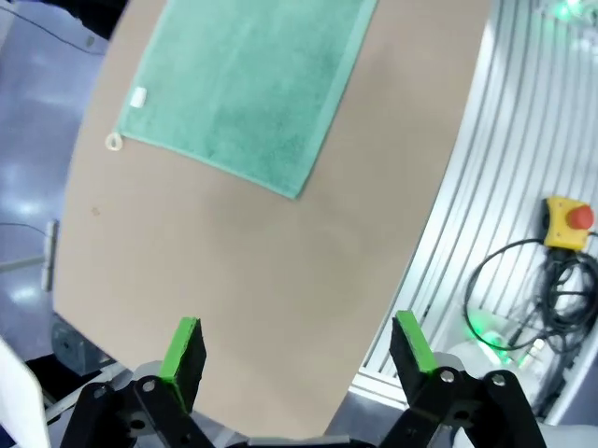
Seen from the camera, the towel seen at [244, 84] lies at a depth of 436 millimeters.
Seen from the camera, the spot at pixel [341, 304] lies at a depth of 435 millimeters.
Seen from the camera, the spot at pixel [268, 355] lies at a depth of 468 millimeters.
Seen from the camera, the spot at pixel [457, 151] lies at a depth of 502 millimeters.
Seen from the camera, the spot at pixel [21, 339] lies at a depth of 2014 millimeters.
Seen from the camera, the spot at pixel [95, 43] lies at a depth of 1540 millimeters.
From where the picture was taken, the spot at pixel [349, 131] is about 412 millimeters away.
